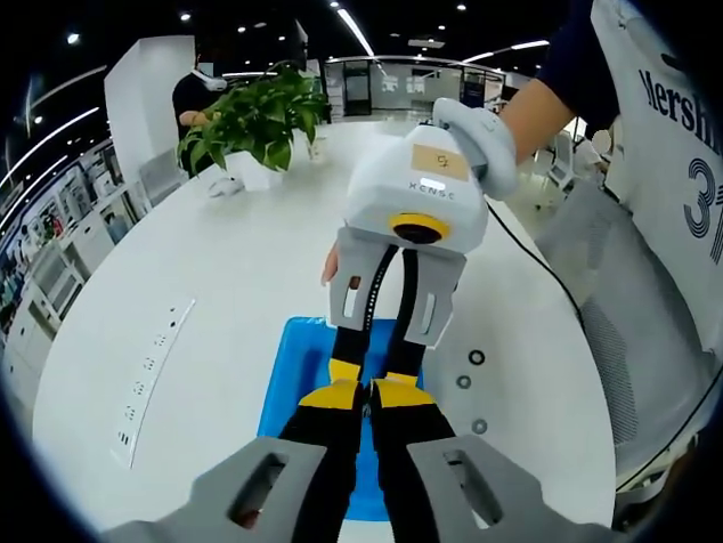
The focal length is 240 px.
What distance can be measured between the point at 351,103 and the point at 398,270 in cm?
689.4

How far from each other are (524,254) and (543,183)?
3153mm

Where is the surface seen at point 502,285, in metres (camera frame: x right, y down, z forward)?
(0.200, 0.020, 0.300)

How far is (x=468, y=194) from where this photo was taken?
0.294ft

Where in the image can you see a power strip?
(149, 375)

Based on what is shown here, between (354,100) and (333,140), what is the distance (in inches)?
234.66

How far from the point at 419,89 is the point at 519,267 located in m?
6.680

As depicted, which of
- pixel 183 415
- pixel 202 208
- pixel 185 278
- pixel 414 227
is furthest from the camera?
pixel 202 208

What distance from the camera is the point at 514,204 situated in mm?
1956

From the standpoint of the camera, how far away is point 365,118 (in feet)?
17.615

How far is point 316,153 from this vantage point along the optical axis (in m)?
0.694

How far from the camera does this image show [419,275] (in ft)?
0.490

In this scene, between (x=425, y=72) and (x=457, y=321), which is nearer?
(x=457, y=321)

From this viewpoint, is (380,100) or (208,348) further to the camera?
(380,100)

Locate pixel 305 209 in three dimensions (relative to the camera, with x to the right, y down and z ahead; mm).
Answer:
(-120, -132, 490)

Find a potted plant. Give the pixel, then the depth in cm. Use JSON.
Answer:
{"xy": [258, 119], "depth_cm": 41.6}

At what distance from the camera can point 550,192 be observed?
2.116m

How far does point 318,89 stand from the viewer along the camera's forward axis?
4.397 ft

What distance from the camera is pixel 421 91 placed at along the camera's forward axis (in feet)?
15.993
